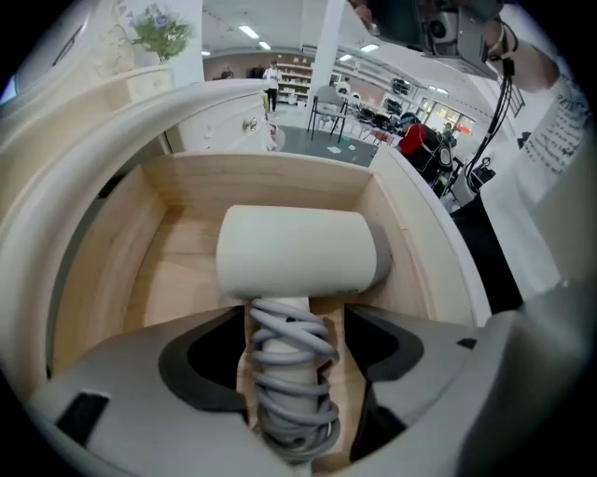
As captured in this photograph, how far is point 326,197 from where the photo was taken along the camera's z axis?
0.489 ft

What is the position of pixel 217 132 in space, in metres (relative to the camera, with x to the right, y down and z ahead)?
(-0.131, -0.174, 0.180)

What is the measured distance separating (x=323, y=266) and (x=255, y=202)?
10.8 centimetres

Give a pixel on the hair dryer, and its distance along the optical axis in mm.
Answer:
[297,249], 74 mm

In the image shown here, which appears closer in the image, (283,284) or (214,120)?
(283,284)

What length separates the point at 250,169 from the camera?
0.395 ft

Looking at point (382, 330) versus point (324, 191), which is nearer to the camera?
point (382, 330)

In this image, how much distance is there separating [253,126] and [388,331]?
0.409m

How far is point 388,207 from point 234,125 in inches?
12.16

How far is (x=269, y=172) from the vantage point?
4.92 inches

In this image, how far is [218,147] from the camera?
0.196 metres

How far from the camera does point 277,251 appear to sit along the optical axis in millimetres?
72

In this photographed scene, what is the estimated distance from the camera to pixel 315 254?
0.076 m

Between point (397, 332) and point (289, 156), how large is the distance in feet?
0.461

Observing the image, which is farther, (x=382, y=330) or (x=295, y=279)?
(x=295, y=279)

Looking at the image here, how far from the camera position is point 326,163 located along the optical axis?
0.398 ft

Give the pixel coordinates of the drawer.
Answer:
[102, 257]

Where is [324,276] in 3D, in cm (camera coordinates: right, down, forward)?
(1.5, 2.1, 7.8)

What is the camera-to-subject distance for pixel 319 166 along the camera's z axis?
124 mm
